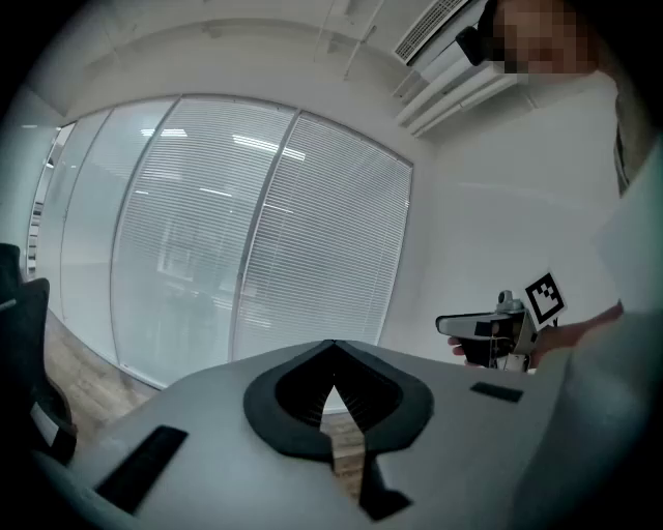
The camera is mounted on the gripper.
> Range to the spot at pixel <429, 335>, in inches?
41.1 in
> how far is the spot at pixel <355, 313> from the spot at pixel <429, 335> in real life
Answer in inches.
24.2 in
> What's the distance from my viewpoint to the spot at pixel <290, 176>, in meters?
0.948 m
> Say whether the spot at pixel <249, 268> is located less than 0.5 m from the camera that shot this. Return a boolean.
false
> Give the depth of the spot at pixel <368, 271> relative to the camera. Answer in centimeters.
115.2 cm
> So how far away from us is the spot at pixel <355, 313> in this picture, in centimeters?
114.6 cm
